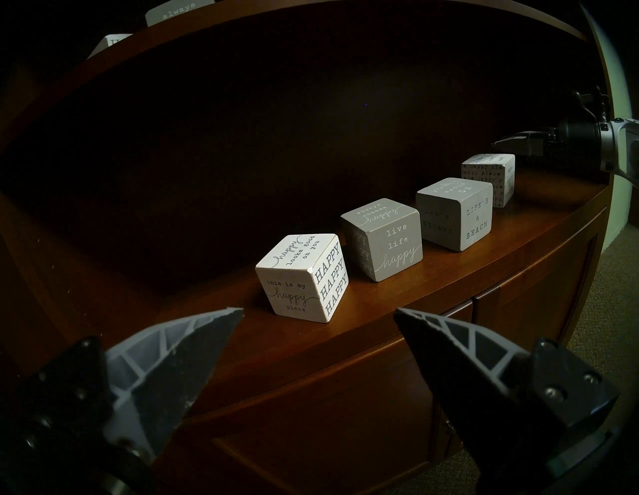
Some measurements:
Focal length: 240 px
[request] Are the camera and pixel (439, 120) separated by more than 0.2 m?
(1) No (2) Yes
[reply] 2
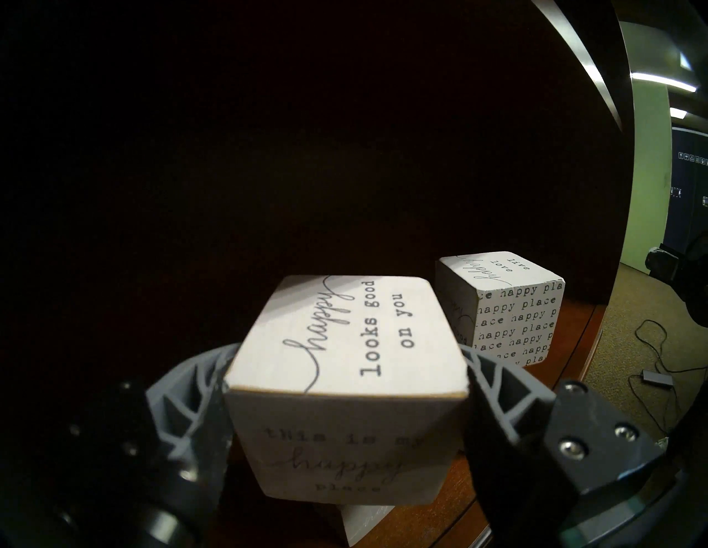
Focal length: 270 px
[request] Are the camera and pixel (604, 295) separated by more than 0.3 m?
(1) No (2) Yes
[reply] 2
